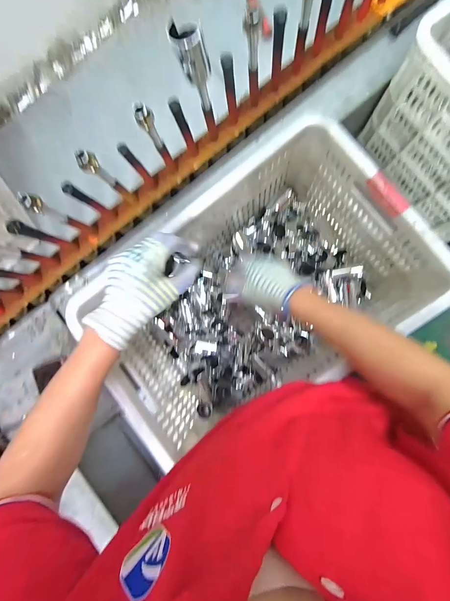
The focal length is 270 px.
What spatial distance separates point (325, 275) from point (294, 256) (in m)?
0.084

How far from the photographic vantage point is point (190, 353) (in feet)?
2.150

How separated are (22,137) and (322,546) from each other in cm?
85.8

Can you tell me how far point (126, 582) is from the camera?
0.623 feet

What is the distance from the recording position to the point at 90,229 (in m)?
0.556

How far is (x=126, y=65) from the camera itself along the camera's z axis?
61.8cm

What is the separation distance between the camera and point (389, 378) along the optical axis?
1.078 feet

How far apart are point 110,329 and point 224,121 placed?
1.448ft

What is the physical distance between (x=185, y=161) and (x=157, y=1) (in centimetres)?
38.2

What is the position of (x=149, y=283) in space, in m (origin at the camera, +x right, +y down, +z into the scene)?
(-0.093, -0.022, 0.341)

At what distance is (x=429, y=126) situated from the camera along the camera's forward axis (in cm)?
48.6

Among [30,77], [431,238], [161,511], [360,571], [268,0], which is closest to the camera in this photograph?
[360,571]

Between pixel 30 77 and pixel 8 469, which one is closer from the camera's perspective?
pixel 8 469

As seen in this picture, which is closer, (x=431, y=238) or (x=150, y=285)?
(x=150, y=285)

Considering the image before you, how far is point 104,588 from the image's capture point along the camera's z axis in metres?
0.190

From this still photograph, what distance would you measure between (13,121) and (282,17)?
0.625 metres

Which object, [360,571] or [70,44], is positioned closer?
[360,571]

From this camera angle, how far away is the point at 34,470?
31.3 cm

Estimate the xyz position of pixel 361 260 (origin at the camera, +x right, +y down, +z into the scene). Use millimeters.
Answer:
(315, -94, 621)

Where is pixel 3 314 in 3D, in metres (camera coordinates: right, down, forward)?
(-0.472, 0.030, 0.602)

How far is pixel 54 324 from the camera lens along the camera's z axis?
595 millimetres

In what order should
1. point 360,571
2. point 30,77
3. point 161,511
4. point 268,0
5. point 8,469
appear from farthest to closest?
point 30,77 → point 268,0 → point 8,469 → point 161,511 → point 360,571

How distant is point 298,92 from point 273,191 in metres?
0.206
